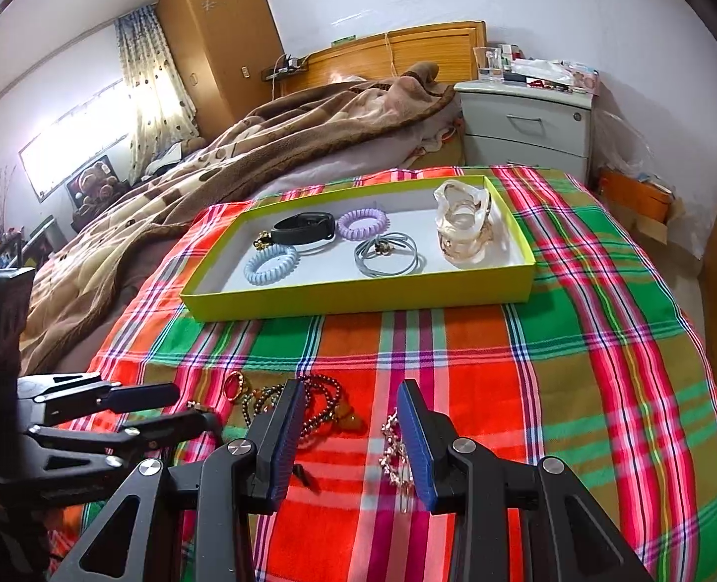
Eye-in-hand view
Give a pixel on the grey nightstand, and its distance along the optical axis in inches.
(530, 123), 25.3 inches
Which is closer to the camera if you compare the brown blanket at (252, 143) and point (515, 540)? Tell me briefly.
The closer one is point (515, 540).
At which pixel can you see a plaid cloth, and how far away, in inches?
(599, 351), 5.8 inches
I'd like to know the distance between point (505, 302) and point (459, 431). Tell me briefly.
My estimate is 3.8 inches.
